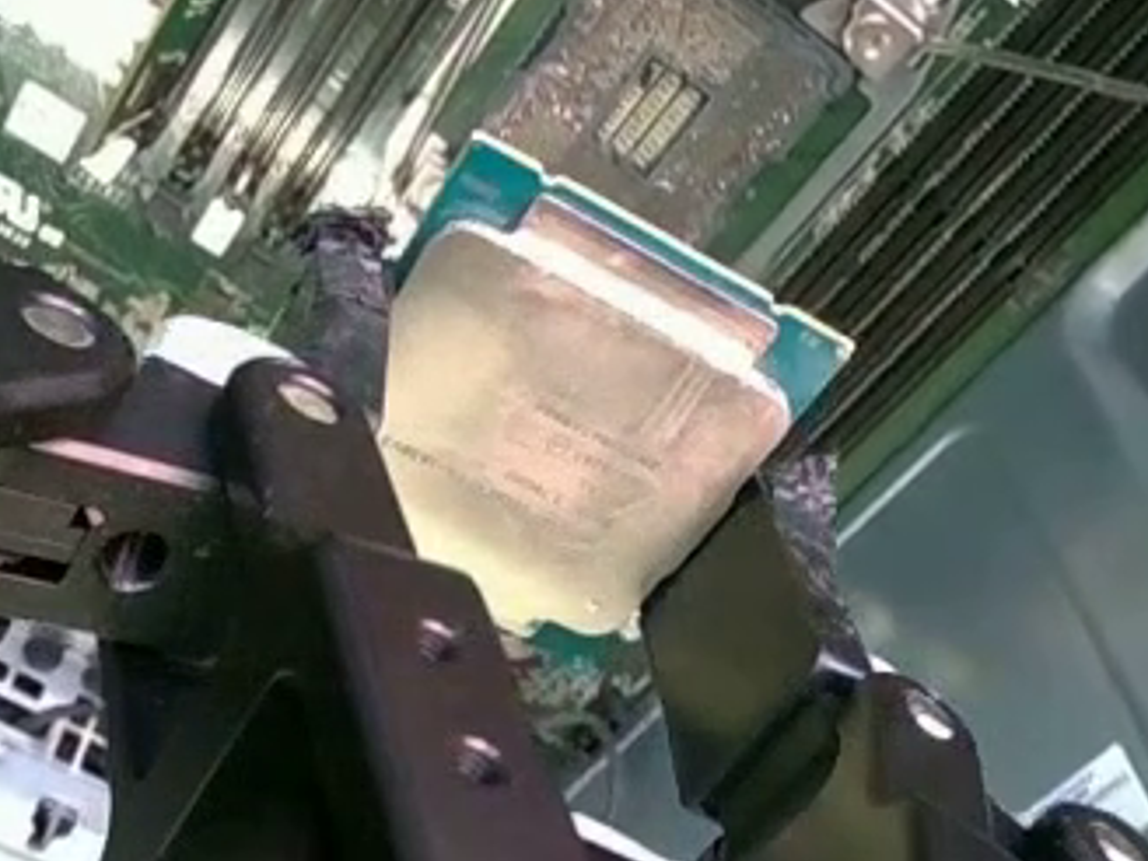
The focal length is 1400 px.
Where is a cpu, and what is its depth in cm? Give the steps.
Location: (593, 376)
Endpoints: (389, 307), (723, 512)
Size in the image = √((723 - 389)² + (512 - 307)²) = 392 px
Actual size ≈ 4.2 cm
Depth = focal length · actual size / size in the image = 1400 · 4.2 / 392 = 15.0 cm
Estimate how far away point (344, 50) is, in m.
0.256
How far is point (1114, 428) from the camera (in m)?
0.249
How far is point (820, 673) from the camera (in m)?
0.127
